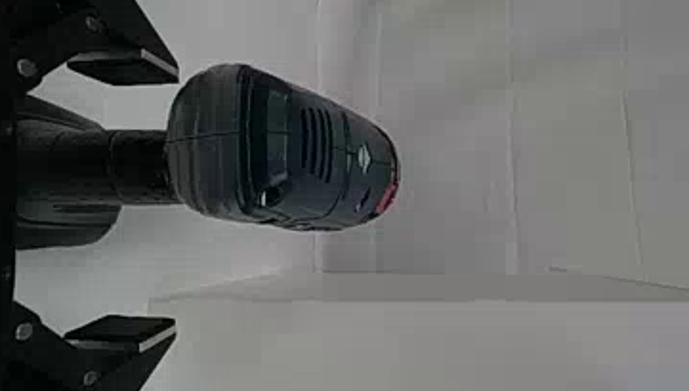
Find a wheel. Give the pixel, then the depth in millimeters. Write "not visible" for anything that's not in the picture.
not visible
Can the camera see the drill right now?
Yep
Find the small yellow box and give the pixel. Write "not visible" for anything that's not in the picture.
not visible
Guess how far pixel [159, 235] is from the lens.
313 mm
How distant is pixel [615, 18] from pixel [533, 290]?
812 mm
